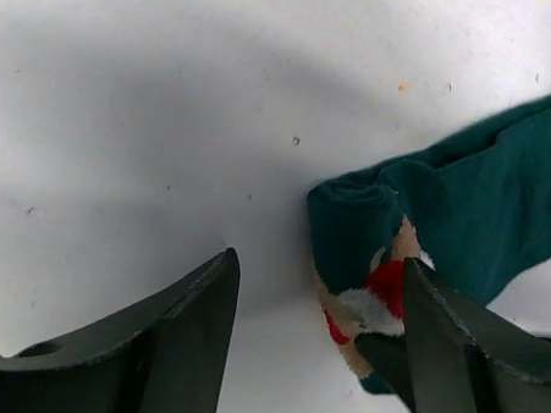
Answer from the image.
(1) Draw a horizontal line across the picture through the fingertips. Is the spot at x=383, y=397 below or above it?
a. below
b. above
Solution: a.
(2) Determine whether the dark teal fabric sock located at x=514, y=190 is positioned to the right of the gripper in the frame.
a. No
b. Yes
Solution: b.
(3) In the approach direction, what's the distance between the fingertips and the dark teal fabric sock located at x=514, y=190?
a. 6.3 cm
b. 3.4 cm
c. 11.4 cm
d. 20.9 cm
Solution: a.
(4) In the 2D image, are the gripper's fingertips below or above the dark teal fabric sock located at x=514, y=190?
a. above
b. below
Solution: b.
